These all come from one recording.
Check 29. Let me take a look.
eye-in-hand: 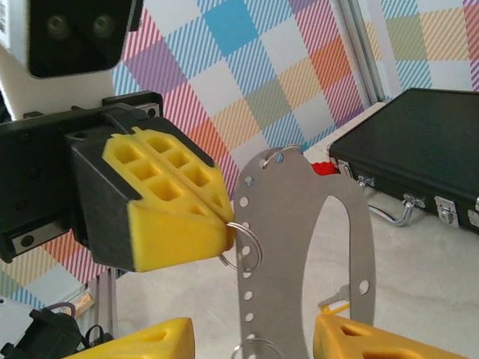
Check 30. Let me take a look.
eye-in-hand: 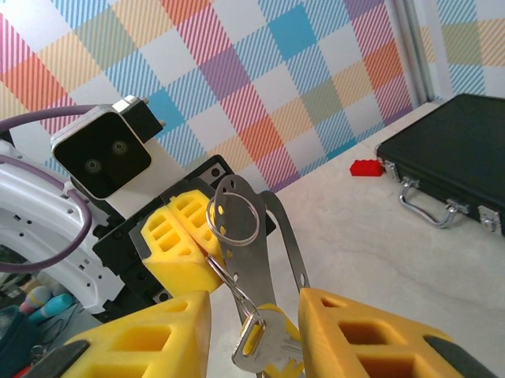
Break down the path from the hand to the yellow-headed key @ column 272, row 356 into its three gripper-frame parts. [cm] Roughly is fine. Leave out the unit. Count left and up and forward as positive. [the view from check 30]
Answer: -1, -4, 1
